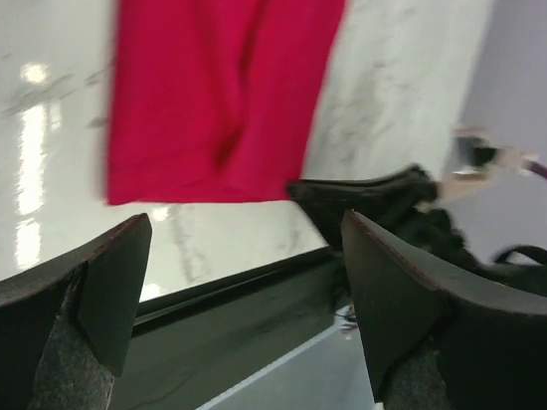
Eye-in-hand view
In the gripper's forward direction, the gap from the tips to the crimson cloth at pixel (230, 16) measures one hundred seventy-nine millimetres.
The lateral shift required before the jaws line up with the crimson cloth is eleven millimetres to the left.
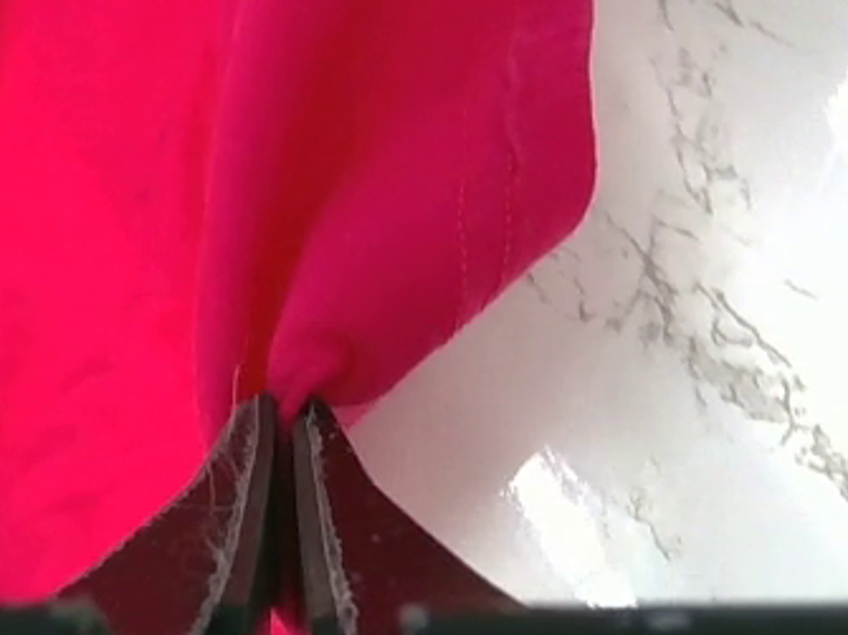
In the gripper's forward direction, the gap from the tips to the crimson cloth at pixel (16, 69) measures one hundred forty-nine millimetres.
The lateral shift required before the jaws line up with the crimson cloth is seventy-seven millimetres to the left.
